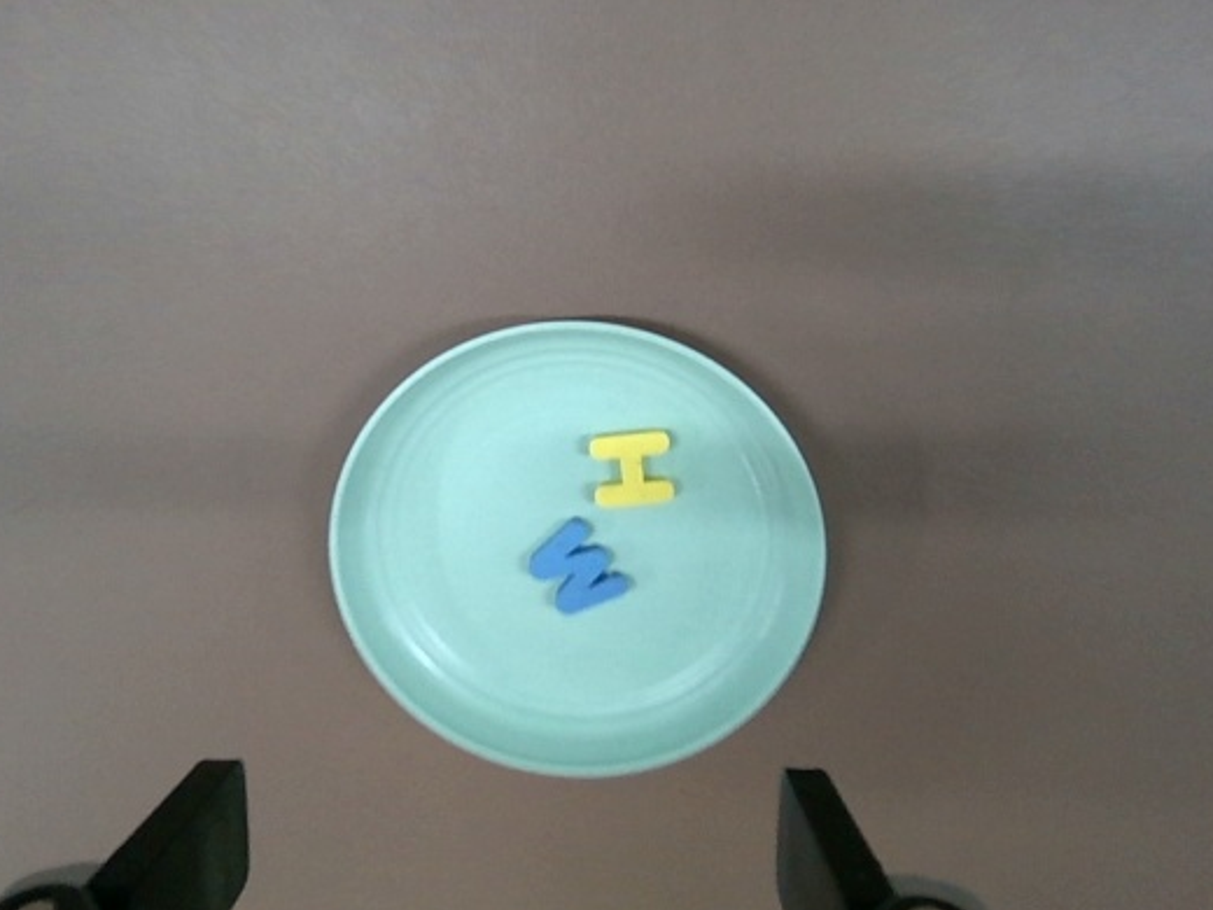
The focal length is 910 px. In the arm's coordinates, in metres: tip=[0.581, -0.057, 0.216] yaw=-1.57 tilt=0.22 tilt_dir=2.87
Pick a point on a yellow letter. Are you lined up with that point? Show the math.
Yellow letter: pixel (633, 470)
Where the gripper would land: (576, 467)
Offset right in the picture: about 0.024 m
Offset up in the picture: about 0.000 m
Picture right, in the arm's axes = (cos(yaw), sin(yaw)) = (cos(-1.57), sin(-1.57)) = (0.001, -1.000)
Picture up, in the arm's axes = (-sin(yaw), cos(yaw)) = (1.000, 0.001)
Move = offset right * picture right + offset up * picture up = 0.024 * (0.001, -1.000) + 0.000 * (1.000, 0.001) = (0.000, -0.024) m
Goal = tip + move = (0.581, -0.057) + (0.000, -0.024) = (0.581, -0.081) m
Distance to move = sqrt(0.000^2 + (-0.024)^2) = 0.024 m
Lined up (within 0.02 m)? 0.024 >= 0.02, so no
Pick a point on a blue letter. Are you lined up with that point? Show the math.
Blue letter: pixel (582, 565)
Where the gripper would land: (576, 467)
Offset right in the picture: about 0.002 m
Offset up in the picture: about -0.043 m
Picture right, in the arm's axes = (cos(yaw), sin(yaw)) = (cos(-1.57), sin(-1.57)) = (0.001, -1.000)
Picture up, in the arm's axes = (-sin(yaw), cos(yaw)) = (1.000, 0.001)
Move = offset right * picture right + offset up * picture up = 0.002 * (0.001, -1.000) + (-0.043) * (1.000, 0.001) = (-0.043, -0.002) m
Goal = tip + move = (0.581, -0.057) + (-0.043, -0.002) = (0.538, -0.059) m
Distance to move = sqrt((-0.043)^2 + (-0.002)^2) = 0.043 m
Lined up (within 0.02 m)? 0.043 >= 0.02, so no
